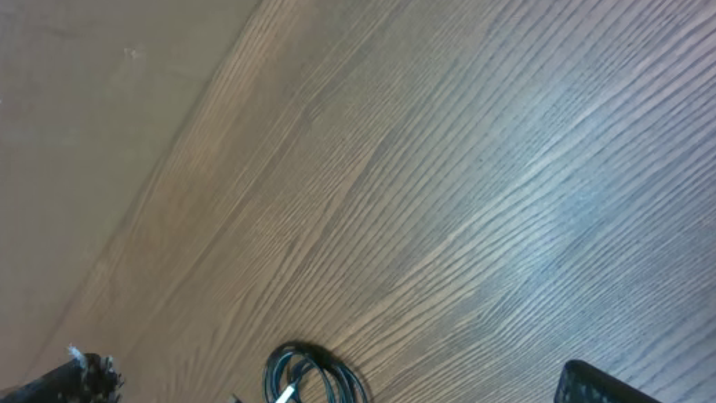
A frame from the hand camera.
Between the spot at pixel (462, 280) and the spot at pixel (713, 133), the one closer to the camera is the spot at pixel (713, 133).
Measured point to point, the spot at pixel (462, 280) and the spot at pixel (618, 133) are 18.1 cm apart.
Along the camera's viewing axis, the spot at pixel (618, 133) is 36.8 cm out.
